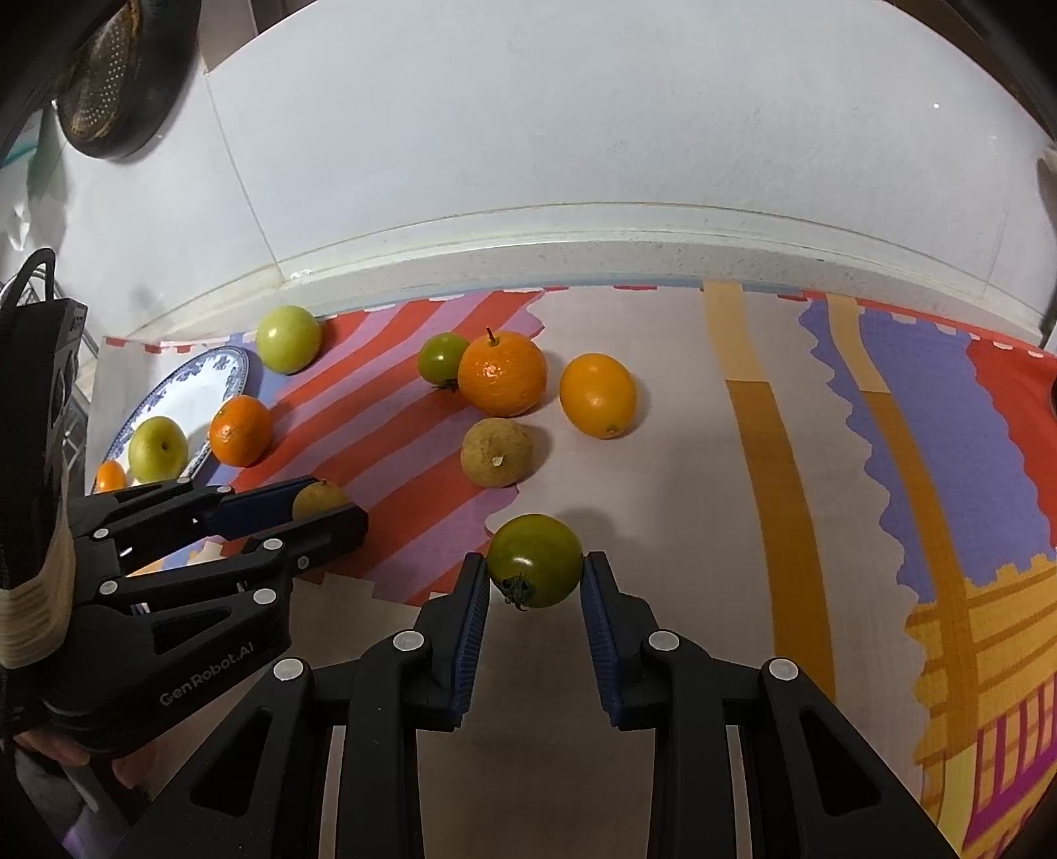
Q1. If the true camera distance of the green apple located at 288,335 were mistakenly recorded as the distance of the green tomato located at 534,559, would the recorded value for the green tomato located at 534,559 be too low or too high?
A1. too high

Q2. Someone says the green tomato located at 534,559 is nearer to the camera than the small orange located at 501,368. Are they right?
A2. yes

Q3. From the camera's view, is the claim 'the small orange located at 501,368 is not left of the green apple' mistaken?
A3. no

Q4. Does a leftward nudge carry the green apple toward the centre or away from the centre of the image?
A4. away from the centre

